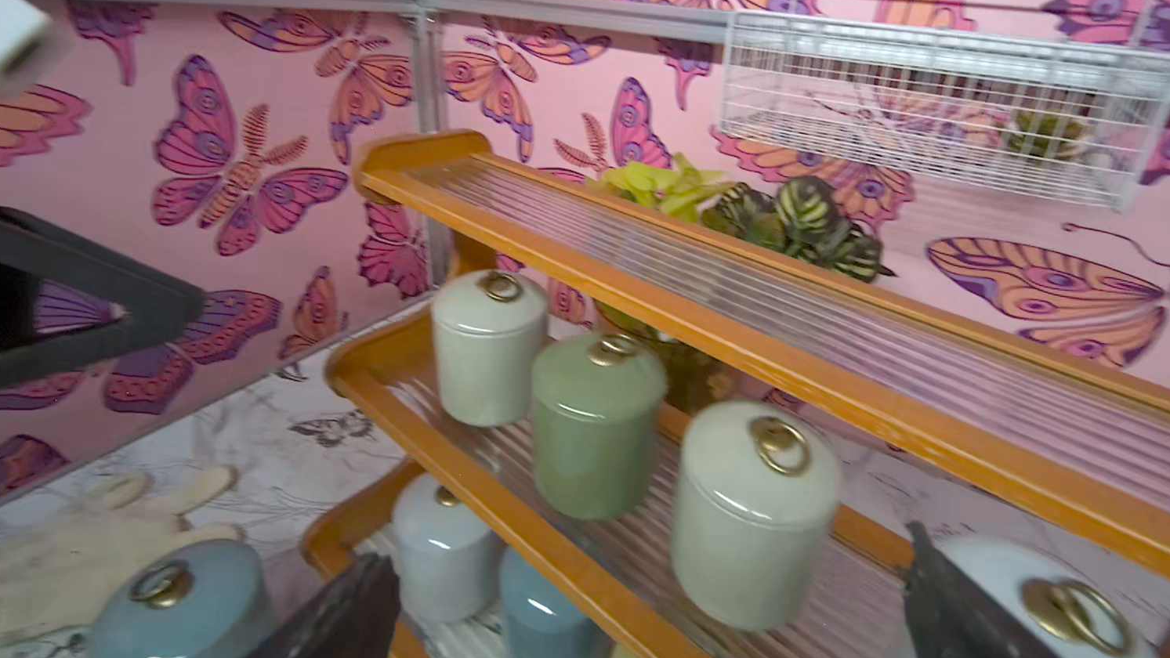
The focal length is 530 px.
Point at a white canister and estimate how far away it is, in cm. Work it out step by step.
Position in the image: (761, 471)
Edges: (675, 504), (830, 527)
Size in pixels = √((830 − 675)² + (527 − 504)²) = 157 px
Physical size ≈ 7.1 cm
Distance = focal length × physical size / size in pixels = 530 × 7.1 / 157 = 24.0 cm
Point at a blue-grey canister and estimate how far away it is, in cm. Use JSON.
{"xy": [557, 645], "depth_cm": 33.2}
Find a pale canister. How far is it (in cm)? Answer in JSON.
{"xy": [447, 543], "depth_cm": 35.5}
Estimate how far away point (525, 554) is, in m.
0.281
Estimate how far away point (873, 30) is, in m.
0.475
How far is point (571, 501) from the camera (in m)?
0.301
